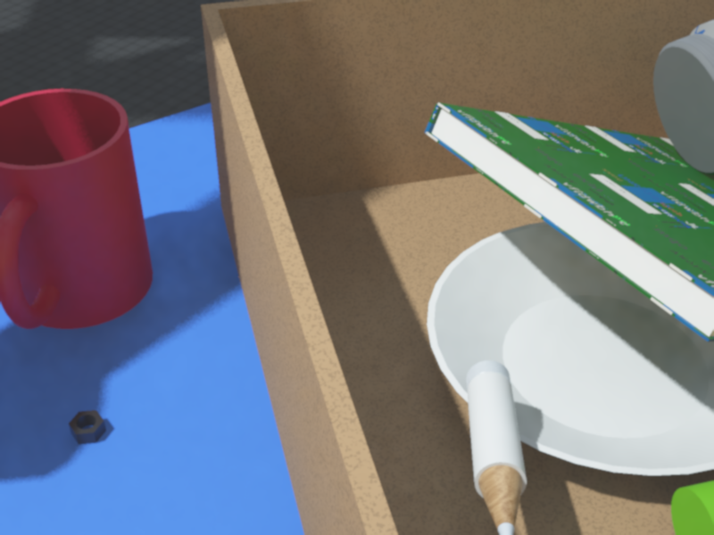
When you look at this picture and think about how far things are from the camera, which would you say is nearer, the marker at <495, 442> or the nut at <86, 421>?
marker
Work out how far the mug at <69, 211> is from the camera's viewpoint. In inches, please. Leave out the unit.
16.5
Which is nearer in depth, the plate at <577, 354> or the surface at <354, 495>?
surface at <354, 495>
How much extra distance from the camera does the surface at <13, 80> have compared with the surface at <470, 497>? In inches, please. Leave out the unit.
10.8
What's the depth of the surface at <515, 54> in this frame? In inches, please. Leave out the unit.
20.4
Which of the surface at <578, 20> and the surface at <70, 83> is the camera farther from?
surface at <70, 83>
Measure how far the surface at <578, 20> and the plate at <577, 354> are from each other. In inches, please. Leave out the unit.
7.5
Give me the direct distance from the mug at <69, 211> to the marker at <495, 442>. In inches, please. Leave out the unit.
8.4
